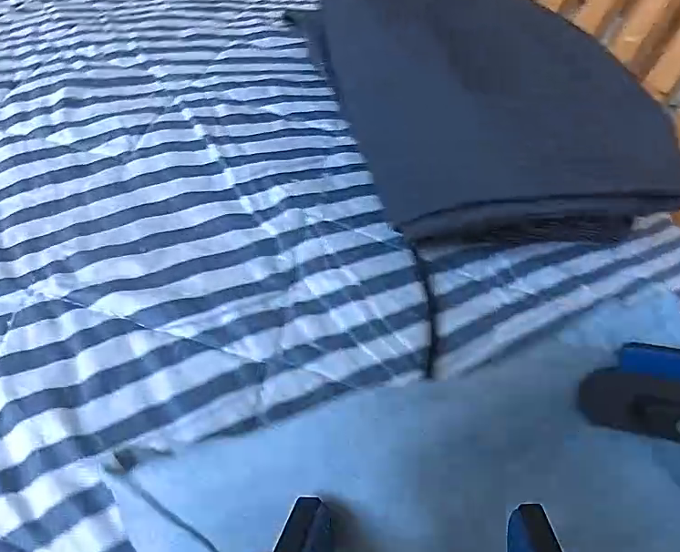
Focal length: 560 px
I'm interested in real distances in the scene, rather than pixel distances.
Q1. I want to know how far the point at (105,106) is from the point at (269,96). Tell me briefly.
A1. That's roughly 4.2 inches.

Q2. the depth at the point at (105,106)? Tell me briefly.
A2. About 11.6 inches from the camera.

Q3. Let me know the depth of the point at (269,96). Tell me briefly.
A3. Approximately 13.9 inches.

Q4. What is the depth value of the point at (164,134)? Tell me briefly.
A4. It's 11.5 inches away.

